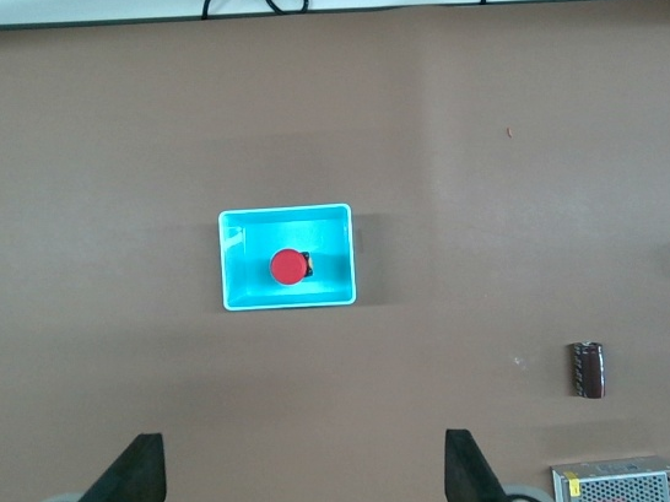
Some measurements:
Prompt: dist pixel (509,242) to pixel (226,365)? In mm, please. Digits only.
Response: 378

Prompt: Please report the distance between the lens and pixel (263,102). In mm, please. Digits only.
Response: 591

Prompt: What's the depth to pixel (292,237)? In mm, please. Digits only.
Response: 586

Prompt: How far is pixel (509,242) from where the picture was taken? In mm, please. Digits only.
Response: 573

Prompt: Distance from pixel (263,102) to pixel (595,465)? In mm, please. Digits only.
Response: 596

Prompt: Tell me if pixel (384,47) is beyond 1000 millimetres from the camera. (yes/no)
Response: no

